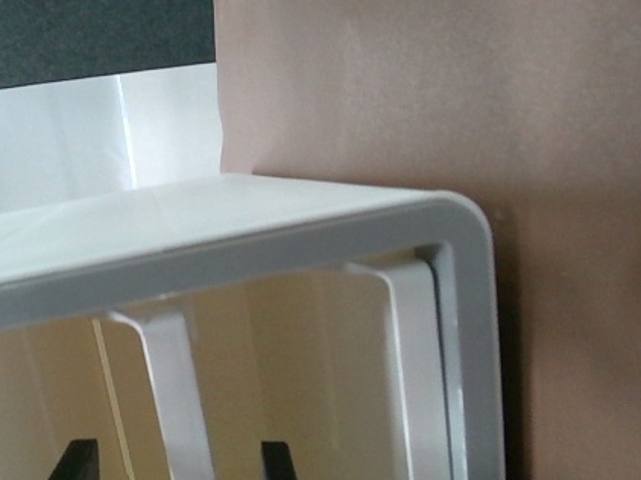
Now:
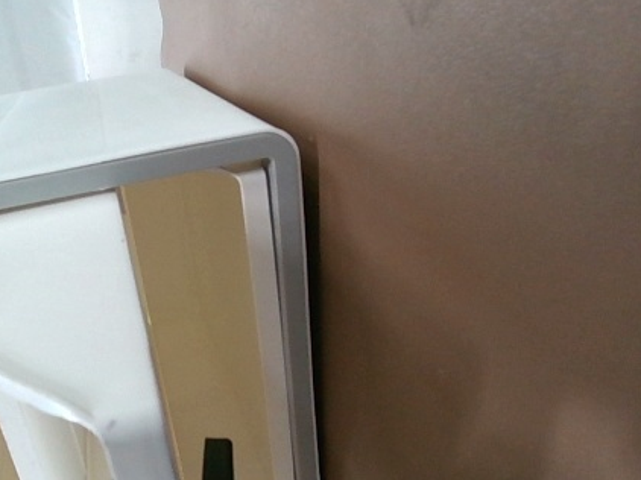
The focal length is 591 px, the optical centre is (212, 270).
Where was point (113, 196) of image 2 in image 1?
[187, 307]
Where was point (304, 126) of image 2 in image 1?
[480, 199]
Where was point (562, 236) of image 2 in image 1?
out of view
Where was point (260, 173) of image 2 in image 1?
[420, 268]
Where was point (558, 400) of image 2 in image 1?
out of view
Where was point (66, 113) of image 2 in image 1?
[115, 210]
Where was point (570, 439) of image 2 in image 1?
out of view
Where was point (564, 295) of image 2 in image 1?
out of view
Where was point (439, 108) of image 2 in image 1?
out of view
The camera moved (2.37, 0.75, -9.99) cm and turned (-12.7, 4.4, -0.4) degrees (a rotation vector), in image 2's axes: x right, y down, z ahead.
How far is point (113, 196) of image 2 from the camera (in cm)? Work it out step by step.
Same point in image 1: (187, 307)
Lens distortion: small
With the camera's turn undone = (187, 307) rotated by (12.7, -4.4, 0.4) degrees = (141, 175)
Disparity in x = 141 - 113 = 28 px
Pixels from centre = 141 - 212 = -71 px
Depth = (focal length · move right - pixels from centre · move ahead) / disparity = (591 · 2.37 - (-71) · (-9.99)) / 28 = (1400.67 - 709.29) / 28 = 691.38 / 28 = 24.7 cm
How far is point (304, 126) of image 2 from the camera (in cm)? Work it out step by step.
Same point in image 1: (480, 199)
Lens distortion: small
With the camera's turn undone = (480, 199) rotated by (12.7, -4.4, 0.4) degrees = (440, 67)
Disparity in x = 440 - 304 = 136 px
Pixels from centre = 440 - 212 = 228 px
Depth = (focal length · move right - pixels from centre · move ahead) / disparity = (591 · 2.37 - 228 · (-9.99)) / 136 = (1400.67 - (-2277.72)) / 136 = 3678.39 / 136 = 27.0 cm
